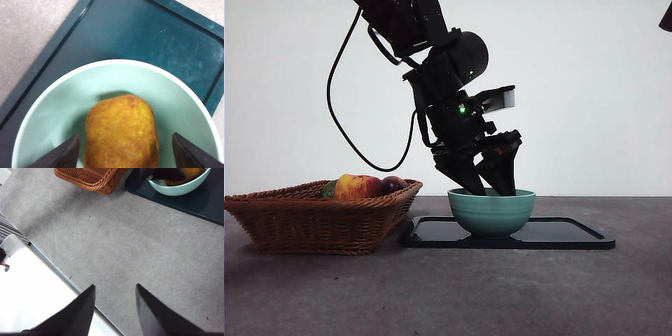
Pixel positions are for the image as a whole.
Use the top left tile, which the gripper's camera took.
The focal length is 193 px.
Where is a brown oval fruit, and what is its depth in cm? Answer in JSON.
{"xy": [121, 146], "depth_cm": 12.5}
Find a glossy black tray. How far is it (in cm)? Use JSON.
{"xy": [157, 32], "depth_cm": 19.3}
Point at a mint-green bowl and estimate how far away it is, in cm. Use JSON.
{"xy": [179, 105], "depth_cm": 13.3}
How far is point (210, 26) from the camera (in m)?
0.19
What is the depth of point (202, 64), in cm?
18.6
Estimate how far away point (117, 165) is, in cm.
12.3
